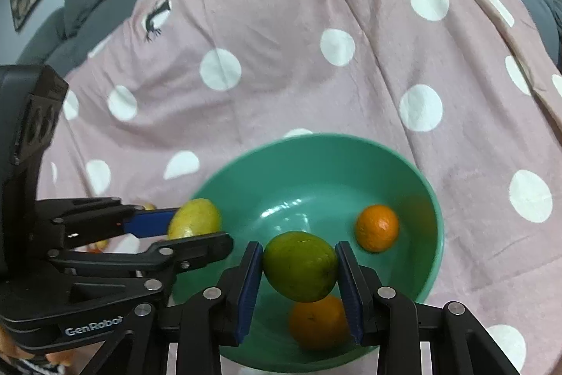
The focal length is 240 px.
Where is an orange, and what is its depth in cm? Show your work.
Position in the image: (377, 227)
Edges: (377, 204), (377, 252)
Size in pixels = 252 − 204 = 48 px
Physical size ≈ 4.2 cm
Depth = focal length × physical size / size in pixels = 240 × 4.2 / 48 = 21.0 cm
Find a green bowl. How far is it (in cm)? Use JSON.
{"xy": [310, 183], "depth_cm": 26.5}
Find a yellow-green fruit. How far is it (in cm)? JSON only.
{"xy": [197, 216], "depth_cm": 13.8}
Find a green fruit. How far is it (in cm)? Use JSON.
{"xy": [299, 262], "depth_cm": 10.0}
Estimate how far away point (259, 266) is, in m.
0.105
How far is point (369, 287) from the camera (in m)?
0.083
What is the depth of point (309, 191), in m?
0.266
